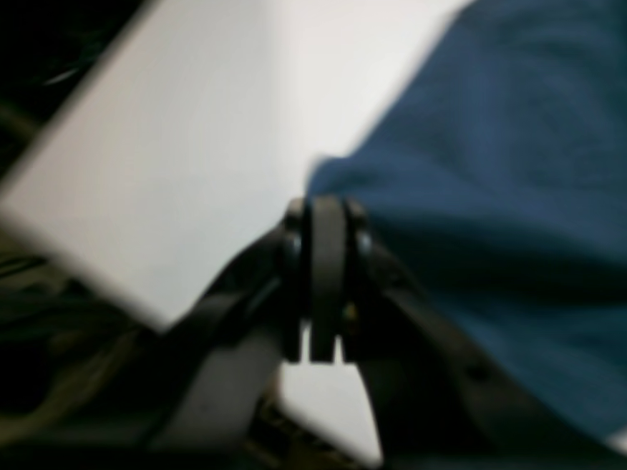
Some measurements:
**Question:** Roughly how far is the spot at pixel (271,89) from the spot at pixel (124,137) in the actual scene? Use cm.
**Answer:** 7 cm

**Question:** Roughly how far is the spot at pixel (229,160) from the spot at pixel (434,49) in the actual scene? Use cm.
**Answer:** 12 cm

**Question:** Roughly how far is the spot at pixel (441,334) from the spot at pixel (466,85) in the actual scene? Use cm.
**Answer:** 16 cm

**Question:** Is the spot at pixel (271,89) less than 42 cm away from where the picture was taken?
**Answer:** Yes

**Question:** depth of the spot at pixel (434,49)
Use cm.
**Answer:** 19 cm

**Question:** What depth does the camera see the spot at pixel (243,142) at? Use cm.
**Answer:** 18 cm

